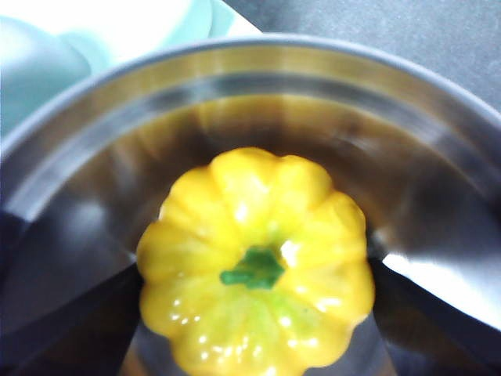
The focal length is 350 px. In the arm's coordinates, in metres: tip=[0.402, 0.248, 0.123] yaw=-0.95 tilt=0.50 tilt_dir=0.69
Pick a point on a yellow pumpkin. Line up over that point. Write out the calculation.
Yellow pumpkin: at (255, 258)
Where the gripper would land: (259, 271)
Gap right in the picture ≈ 0.000 m
Gap up in the picture ≈ 0.006 m
Picture right, in the arm's axes = (cos(yaw), sin(yaw)) = (cos(-0.95), sin(-0.95)) = (0.582, -0.813)
Picture up, in the arm's axes = (-sin(yaw), cos(yaw)) = (0.813, 0.582)
Move = gap right × picture right + gap up × picture up = 0.000 × (0.582, -0.813) + 0.006 × (0.813, 0.582) = (0.005, 0.003) m
Goal = tip + move = (0.402, 0.248) + (0.005, 0.003) = (0.407, 0.251) m
Distance to move = √(0.005² + 0.003²) = 0.006 m
Lined up before moving (within 0.02 m)? 0.006 < 0.02, so yes
